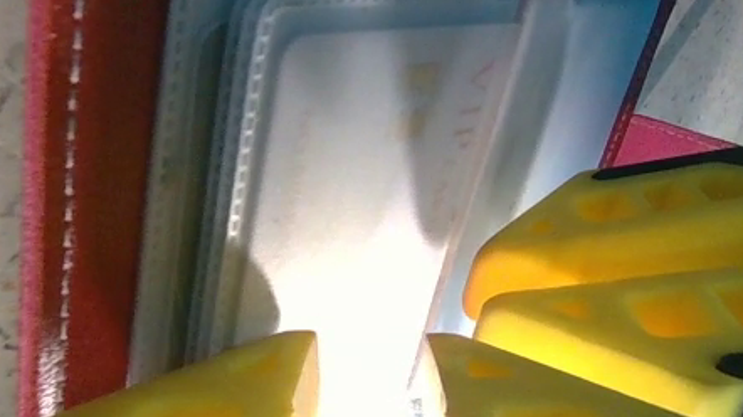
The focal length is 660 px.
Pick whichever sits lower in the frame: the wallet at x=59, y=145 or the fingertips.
the fingertips
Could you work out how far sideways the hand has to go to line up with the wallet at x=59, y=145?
1.1 in left
